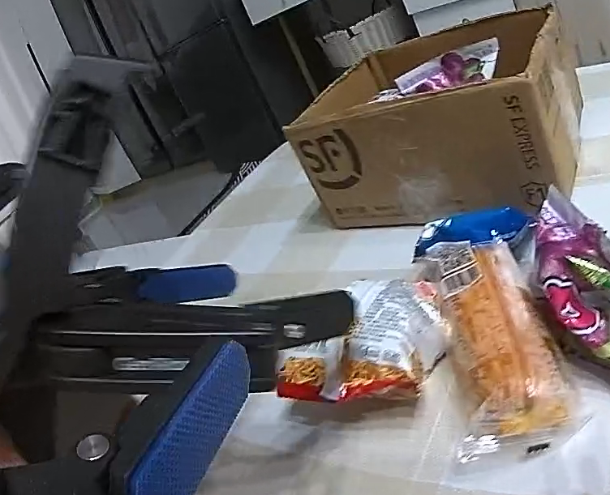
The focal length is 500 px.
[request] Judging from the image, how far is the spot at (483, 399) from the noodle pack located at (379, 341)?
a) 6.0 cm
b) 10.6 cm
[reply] a
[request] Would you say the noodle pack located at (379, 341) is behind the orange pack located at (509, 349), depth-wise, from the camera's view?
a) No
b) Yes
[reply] b
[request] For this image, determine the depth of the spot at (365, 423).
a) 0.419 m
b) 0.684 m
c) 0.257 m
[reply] c
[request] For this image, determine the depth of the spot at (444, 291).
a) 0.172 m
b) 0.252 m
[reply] b
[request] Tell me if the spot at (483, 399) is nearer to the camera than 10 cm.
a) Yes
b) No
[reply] b
